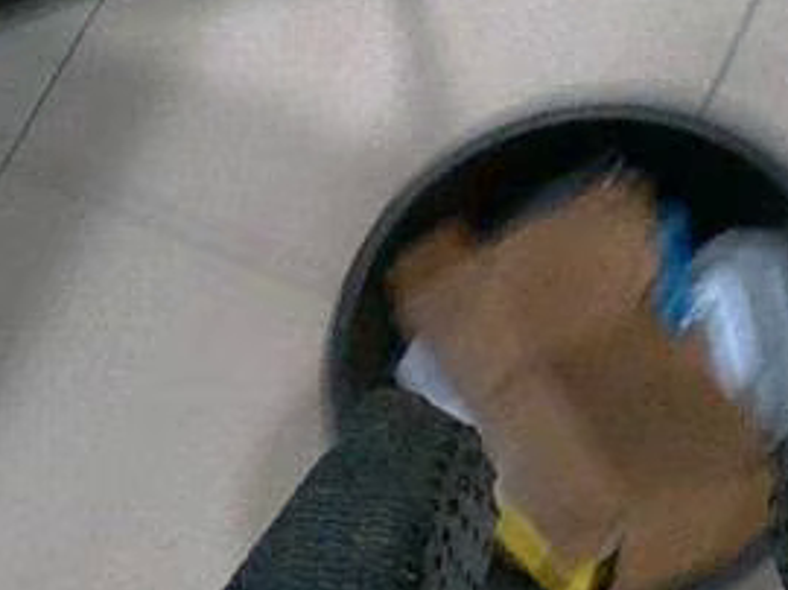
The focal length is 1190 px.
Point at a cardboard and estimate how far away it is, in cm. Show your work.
Location: (620, 445)
Endpoints: (511, 227), (675, 583)
Size in pixels = √((675 − 511)² + (583 − 227)²) = 392 px
Actual size ≈ 18.6 cm
Distance = focal length × actual size / size in pixels = 1190 × 18.6 / 392 = 56.5 cm
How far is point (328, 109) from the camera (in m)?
0.88
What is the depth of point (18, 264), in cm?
92.1
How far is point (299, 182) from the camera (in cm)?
87.0
